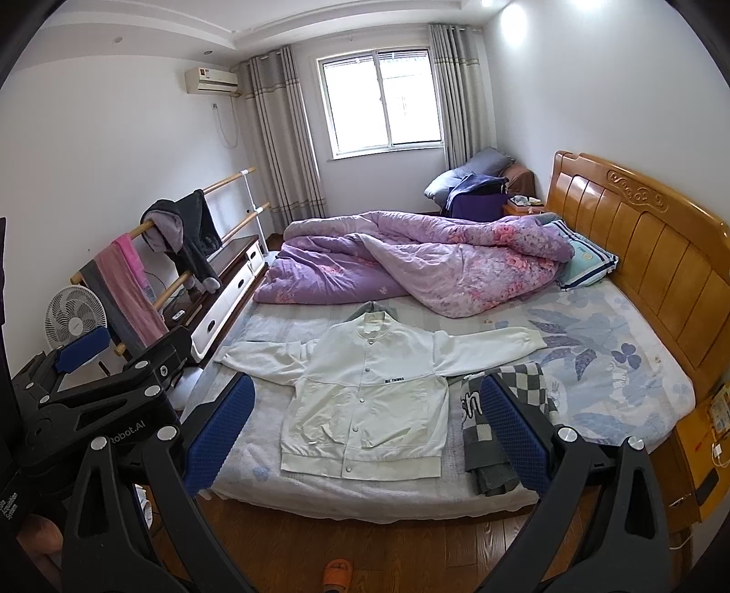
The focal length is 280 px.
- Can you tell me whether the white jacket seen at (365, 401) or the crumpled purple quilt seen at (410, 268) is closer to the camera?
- The white jacket.
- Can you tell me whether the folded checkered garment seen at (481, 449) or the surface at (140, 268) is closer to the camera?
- The folded checkered garment seen at (481, 449).
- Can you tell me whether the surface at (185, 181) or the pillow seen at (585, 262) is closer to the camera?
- The pillow seen at (585, 262).
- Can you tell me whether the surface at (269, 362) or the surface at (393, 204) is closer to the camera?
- The surface at (269, 362).
